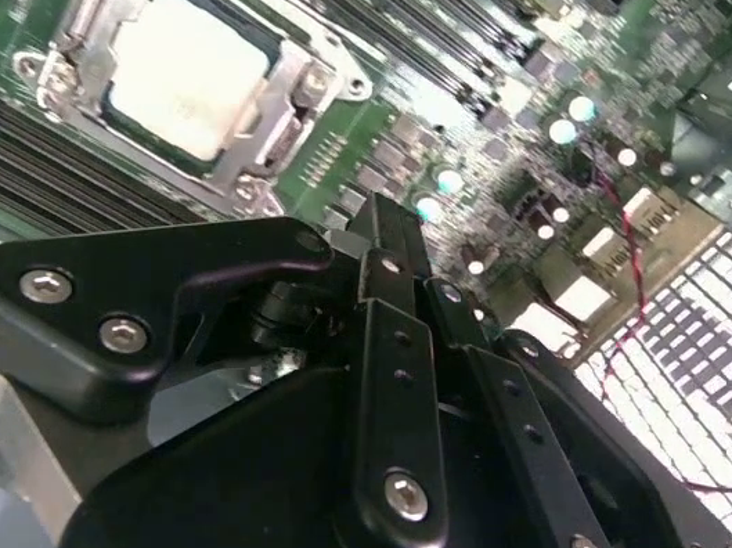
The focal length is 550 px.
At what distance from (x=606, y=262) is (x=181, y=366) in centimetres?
16.5

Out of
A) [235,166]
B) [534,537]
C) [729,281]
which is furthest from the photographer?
[235,166]

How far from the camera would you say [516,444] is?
0.081m

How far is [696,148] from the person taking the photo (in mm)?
192

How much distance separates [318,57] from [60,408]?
143 millimetres

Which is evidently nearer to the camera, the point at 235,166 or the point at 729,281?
the point at 729,281

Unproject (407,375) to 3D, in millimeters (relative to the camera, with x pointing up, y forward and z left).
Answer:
(-15, 85, -6)

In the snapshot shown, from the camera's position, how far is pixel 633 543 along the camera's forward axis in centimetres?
8.8

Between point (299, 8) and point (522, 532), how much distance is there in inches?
6.27

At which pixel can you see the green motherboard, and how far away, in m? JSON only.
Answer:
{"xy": [364, 155], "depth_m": 0.197}

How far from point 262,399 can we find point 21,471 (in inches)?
1.23

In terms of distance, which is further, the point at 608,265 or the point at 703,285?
the point at 608,265

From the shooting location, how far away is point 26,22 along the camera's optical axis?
0.560ft

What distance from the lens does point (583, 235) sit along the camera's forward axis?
0.680ft

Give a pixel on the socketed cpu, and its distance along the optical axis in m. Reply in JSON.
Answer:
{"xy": [187, 72], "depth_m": 0.173}

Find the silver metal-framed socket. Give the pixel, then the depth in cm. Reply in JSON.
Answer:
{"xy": [302, 85], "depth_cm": 17.9}

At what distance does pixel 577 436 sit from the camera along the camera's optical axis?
0.335 feet

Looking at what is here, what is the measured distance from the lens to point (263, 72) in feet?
0.574

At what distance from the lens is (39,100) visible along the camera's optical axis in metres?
0.179

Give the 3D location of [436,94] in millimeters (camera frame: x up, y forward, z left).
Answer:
(62, 187, -24)
